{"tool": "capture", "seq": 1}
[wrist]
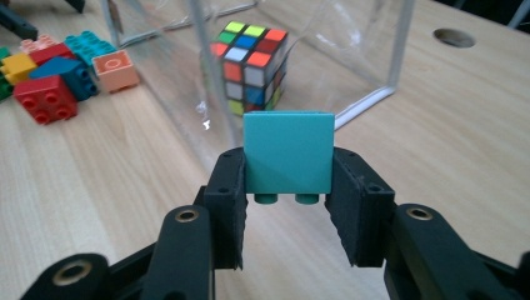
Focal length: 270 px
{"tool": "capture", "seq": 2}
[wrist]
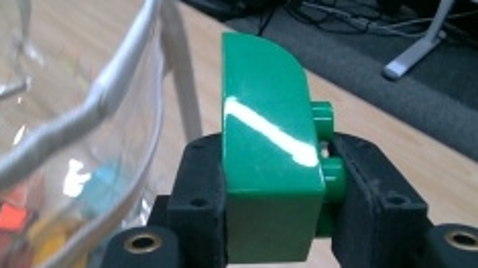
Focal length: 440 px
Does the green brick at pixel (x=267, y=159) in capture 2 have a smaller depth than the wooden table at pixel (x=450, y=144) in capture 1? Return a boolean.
True

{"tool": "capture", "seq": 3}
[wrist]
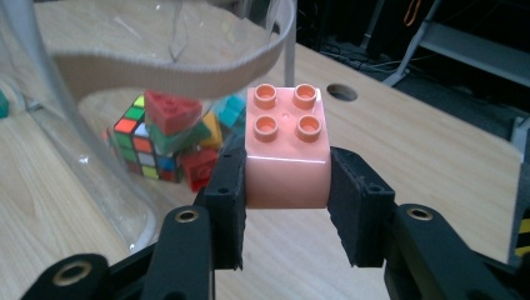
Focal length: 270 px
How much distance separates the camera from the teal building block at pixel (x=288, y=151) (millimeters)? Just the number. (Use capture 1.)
93

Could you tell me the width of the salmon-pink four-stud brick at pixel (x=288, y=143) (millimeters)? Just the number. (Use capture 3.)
27

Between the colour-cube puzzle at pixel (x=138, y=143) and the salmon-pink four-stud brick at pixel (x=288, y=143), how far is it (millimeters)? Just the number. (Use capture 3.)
186

